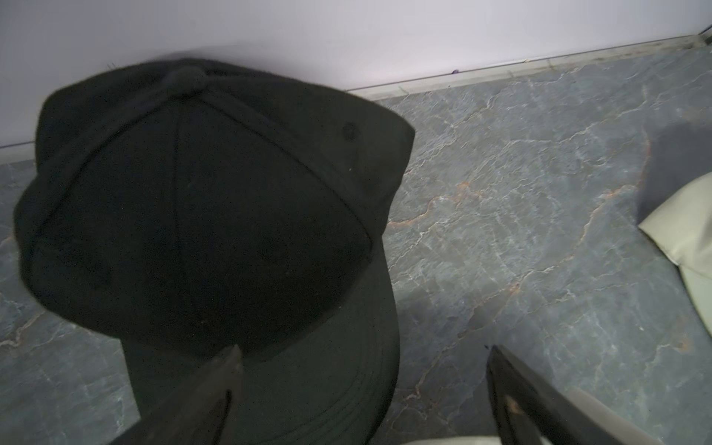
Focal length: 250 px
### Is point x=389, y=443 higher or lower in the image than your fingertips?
lower

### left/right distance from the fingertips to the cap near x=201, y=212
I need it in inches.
2.3 inches left

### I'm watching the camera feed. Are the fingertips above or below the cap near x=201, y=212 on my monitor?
below

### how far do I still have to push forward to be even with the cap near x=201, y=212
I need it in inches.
0.9 inches

